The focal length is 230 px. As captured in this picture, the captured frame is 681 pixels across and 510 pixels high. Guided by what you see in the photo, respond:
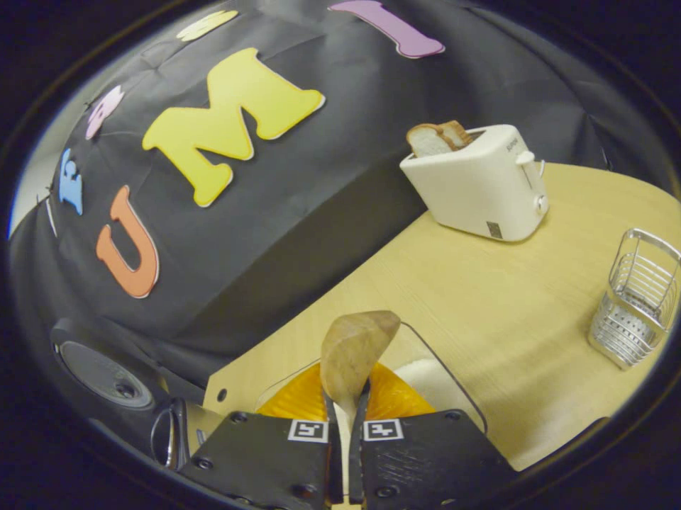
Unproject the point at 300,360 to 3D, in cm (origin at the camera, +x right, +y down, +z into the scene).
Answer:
(-7.7, 22.7, 39.7)

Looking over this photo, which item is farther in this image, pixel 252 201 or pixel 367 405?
pixel 252 201

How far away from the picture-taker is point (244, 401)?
0.382 m

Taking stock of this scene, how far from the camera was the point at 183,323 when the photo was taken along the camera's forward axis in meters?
0.562

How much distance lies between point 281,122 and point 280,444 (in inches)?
19.62

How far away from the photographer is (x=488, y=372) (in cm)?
18.3

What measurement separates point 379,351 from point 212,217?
1.613 ft

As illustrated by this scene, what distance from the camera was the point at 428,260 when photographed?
403 mm

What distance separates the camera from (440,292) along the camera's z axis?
1.073ft

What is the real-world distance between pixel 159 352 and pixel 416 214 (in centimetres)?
100.7

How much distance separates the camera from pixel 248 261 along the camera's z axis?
503mm

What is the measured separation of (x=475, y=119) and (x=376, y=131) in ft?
0.853

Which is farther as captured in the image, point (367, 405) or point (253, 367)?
point (253, 367)

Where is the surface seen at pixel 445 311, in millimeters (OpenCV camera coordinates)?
(147, 86, 294)

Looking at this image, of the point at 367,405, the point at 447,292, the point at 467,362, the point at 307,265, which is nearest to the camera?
the point at 367,405

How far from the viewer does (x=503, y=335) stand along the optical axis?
207 mm

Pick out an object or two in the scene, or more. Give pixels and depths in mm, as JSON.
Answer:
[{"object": "rice container", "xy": [443, 386], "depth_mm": 196}]

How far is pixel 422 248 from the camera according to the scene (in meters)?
0.441
